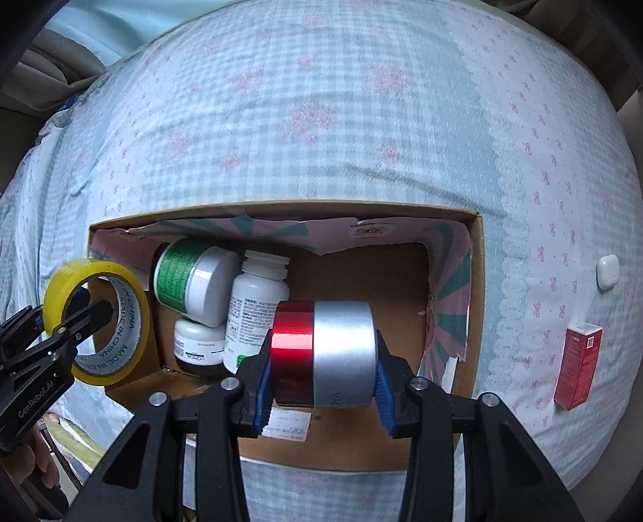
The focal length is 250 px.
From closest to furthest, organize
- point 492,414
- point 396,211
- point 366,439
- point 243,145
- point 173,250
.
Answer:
point 492,414 → point 396,211 → point 366,439 → point 173,250 → point 243,145

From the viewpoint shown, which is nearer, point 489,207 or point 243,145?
point 489,207

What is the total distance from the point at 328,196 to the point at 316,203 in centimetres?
9.9

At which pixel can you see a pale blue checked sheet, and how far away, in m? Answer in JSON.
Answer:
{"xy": [342, 140], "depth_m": 0.208}

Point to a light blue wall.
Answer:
[120,20]

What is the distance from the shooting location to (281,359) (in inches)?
3.25

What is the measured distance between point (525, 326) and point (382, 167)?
0.722 ft

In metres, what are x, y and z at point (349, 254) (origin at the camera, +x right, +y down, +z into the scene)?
(0.023, -0.017, 0.208)

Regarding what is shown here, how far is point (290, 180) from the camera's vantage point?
0.217 metres

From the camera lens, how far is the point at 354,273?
0.208 meters

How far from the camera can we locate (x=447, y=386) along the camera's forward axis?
124mm

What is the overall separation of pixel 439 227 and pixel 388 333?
0.355ft

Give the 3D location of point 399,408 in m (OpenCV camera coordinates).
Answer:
(0.024, 0.040, 0.064)

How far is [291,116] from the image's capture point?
0.705ft

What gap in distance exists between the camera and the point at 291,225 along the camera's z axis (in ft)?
0.466

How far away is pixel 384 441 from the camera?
141mm

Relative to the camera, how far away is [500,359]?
7.64 inches

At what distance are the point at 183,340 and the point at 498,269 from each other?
29.5 cm

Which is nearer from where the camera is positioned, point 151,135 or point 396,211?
point 396,211
